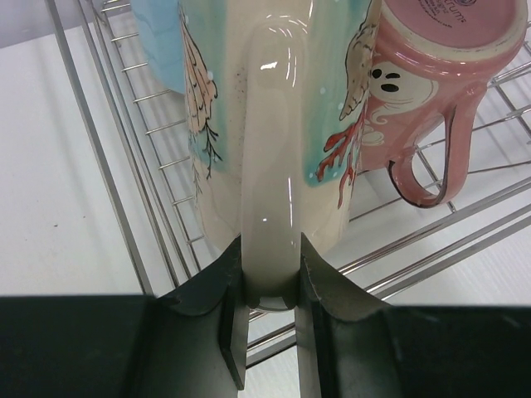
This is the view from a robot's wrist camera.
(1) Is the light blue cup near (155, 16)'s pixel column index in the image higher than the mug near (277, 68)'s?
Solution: no
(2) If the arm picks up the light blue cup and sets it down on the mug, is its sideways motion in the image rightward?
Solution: yes
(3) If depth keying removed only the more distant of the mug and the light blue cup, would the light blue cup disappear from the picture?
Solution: yes
